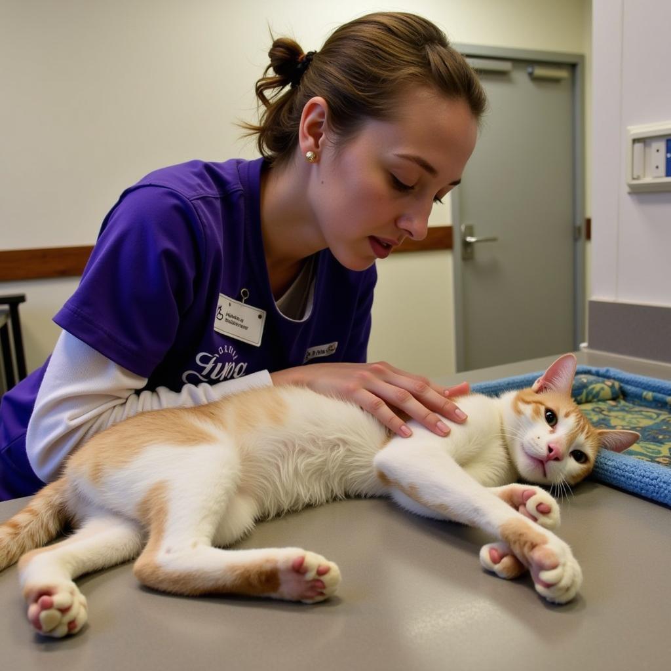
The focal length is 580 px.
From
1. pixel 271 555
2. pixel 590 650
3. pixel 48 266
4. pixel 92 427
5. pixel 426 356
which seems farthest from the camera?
pixel 426 356

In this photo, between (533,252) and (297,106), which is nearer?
(297,106)

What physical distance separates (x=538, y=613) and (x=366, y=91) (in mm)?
798

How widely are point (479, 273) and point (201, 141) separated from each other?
2.00 meters

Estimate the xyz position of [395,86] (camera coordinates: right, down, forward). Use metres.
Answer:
(0.10, -0.41, 0.94)

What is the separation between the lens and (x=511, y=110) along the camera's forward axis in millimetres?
3859

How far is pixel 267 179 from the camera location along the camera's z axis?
47.3 inches

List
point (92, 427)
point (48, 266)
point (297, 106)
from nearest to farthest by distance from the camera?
point (92, 427), point (297, 106), point (48, 266)

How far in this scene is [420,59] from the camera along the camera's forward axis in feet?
3.16

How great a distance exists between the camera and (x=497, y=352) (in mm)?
4047

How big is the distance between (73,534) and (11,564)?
77mm

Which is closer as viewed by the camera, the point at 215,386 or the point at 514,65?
the point at 215,386

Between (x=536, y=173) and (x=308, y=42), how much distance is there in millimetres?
1825

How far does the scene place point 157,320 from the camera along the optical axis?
35.6 inches

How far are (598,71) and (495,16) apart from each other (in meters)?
2.45

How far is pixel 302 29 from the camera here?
314 cm

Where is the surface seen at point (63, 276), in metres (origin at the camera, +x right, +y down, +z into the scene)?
(-1.31, -0.29, 2.77)

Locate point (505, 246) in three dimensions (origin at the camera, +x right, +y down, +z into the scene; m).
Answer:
(1.17, -0.62, 3.96)

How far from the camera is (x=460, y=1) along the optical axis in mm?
3512

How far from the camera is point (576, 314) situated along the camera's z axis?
4.33m

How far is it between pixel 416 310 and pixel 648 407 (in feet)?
8.12

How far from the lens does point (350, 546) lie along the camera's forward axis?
73 cm

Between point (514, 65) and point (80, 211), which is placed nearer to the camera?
point (80, 211)
